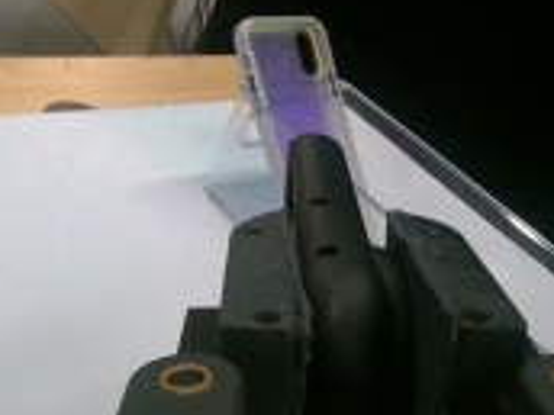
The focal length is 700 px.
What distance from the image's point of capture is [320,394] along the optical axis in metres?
0.088

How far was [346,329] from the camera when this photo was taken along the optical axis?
0.089 meters

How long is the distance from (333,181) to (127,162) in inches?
12.19

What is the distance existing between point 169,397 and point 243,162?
1.214ft

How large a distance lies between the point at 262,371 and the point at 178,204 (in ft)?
1.123

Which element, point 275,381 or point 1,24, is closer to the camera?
point 275,381

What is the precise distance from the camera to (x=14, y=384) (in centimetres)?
27.2

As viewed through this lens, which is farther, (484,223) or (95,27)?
(95,27)

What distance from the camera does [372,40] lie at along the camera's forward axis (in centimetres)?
132.0

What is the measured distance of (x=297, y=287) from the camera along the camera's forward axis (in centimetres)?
9.1

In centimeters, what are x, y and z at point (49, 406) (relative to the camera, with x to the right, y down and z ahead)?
(-9.0, 7.9, 27.0)

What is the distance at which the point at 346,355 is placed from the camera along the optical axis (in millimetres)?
87

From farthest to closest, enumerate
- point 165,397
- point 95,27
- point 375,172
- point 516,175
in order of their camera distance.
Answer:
point 95,27, point 516,175, point 375,172, point 165,397

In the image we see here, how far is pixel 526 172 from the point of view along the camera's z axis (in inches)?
44.64

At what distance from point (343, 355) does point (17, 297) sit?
255mm

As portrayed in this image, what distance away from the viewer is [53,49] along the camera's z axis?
2103 mm

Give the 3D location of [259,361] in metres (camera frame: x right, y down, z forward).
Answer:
(-0.002, 0.017, 0.077)

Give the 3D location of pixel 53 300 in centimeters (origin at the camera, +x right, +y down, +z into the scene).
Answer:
(-10.3, 4.3, 31.6)

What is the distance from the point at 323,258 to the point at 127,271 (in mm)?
264

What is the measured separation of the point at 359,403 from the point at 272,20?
35.4 cm

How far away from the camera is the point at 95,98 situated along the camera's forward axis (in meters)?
0.521

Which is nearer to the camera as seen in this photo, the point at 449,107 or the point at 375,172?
the point at 375,172

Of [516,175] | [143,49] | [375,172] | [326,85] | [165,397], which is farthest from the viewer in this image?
[143,49]
